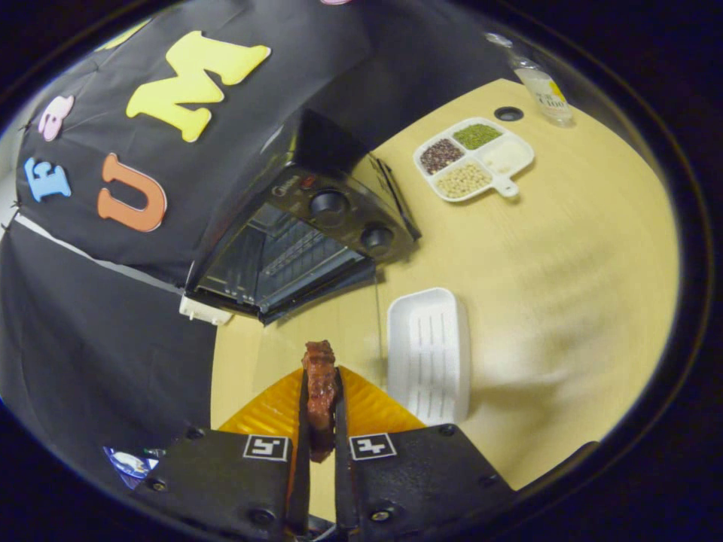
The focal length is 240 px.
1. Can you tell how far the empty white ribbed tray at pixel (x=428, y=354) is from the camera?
Estimated at 9.2in.
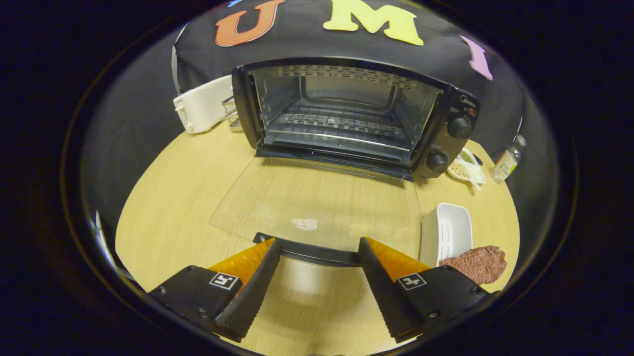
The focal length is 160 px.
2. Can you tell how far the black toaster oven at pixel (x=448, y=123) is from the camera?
Estimated at 5.7in.
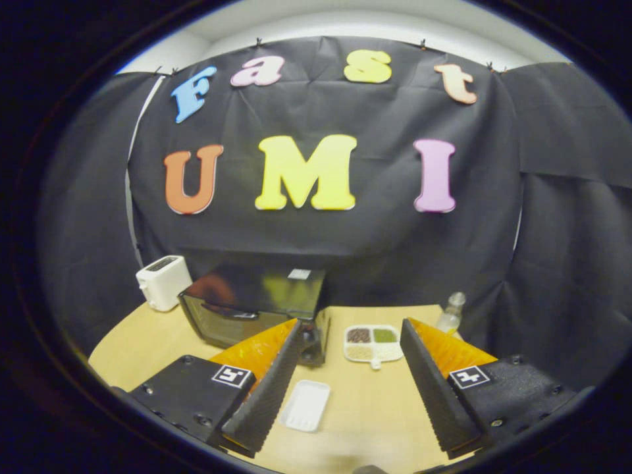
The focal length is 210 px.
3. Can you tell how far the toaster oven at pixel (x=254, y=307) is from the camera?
Estimated at 15.8in.
